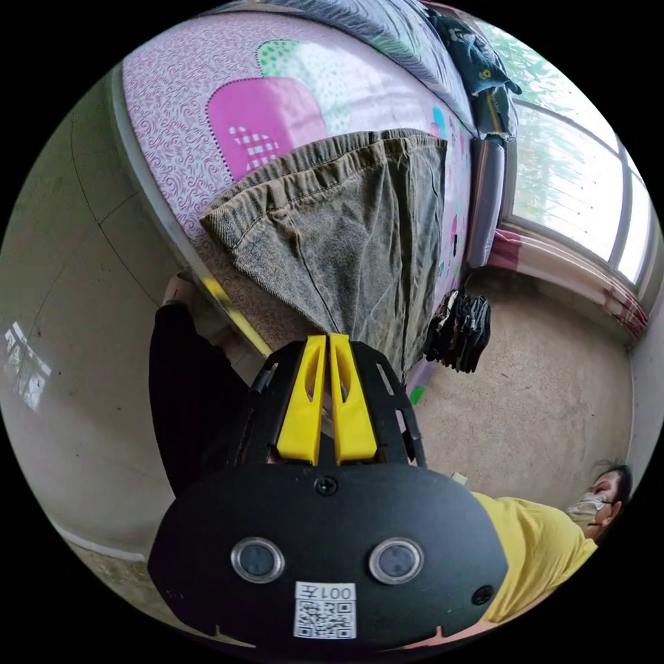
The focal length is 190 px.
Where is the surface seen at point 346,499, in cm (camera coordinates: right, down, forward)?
(0.3, 4.5, 4.3)

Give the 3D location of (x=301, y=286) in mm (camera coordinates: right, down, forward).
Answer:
(-37, -53, 202)

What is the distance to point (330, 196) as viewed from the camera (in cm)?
18.2

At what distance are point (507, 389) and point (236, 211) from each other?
1702 millimetres

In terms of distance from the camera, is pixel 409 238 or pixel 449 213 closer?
pixel 409 238

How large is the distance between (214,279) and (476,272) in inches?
95.66

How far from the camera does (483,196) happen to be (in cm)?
94.0

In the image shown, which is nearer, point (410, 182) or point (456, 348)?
point (410, 182)

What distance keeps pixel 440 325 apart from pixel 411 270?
0.674 m

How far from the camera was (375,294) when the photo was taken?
354 mm

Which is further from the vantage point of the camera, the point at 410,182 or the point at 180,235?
the point at 410,182

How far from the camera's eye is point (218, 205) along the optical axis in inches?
4.38

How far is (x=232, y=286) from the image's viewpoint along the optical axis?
0.151 meters

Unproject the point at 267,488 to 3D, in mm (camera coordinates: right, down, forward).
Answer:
(-20, 44, 44)

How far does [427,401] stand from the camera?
4.027ft

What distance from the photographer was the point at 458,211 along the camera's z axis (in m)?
0.753

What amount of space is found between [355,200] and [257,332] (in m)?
0.204

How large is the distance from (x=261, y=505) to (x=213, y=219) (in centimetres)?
15.7

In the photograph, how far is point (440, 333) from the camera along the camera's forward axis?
1.016 meters

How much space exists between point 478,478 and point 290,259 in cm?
147.7

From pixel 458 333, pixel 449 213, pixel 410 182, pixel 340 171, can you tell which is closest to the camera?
pixel 340 171

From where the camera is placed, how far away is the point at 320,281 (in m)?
0.226

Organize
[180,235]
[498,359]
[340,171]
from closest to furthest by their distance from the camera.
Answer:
[180,235] → [340,171] → [498,359]
